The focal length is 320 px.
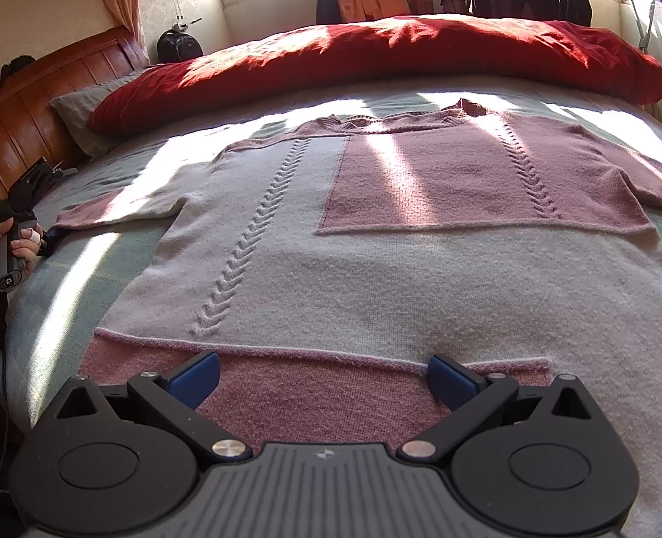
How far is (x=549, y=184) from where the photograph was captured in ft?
0.72

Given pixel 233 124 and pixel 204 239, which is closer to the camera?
pixel 204 239

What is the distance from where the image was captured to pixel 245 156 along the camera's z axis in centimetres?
38.3

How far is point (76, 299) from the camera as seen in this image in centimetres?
25.6

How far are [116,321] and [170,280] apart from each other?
0.179 feet

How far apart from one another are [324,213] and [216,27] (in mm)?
2585

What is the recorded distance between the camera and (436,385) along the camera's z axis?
0.12 m

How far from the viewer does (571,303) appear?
145 mm

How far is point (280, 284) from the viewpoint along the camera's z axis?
202mm

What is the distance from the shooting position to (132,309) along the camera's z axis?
21.2cm

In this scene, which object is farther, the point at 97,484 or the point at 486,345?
the point at 486,345

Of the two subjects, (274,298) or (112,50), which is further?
(112,50)

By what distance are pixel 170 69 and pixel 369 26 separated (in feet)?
2.26

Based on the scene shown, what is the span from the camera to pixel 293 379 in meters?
0.15

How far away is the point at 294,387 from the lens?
0.15 metres

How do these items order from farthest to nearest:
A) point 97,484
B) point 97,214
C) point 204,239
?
1. point 97,214
2. point 204,239
3. point 97,484

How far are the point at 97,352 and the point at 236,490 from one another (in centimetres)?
20.9

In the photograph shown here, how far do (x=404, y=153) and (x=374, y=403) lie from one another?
0.801 feet

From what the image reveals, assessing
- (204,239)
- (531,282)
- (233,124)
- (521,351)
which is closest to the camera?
(521,351)

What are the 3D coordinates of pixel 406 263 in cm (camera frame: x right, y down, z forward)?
(4.6, -0.3, 19.2)

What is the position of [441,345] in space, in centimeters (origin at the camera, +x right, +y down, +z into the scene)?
(5.4, 3.7, 14.9)

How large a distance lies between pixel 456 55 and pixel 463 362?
2.174ft

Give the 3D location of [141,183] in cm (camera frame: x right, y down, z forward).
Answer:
(-30.6, -14.1, 44.6)
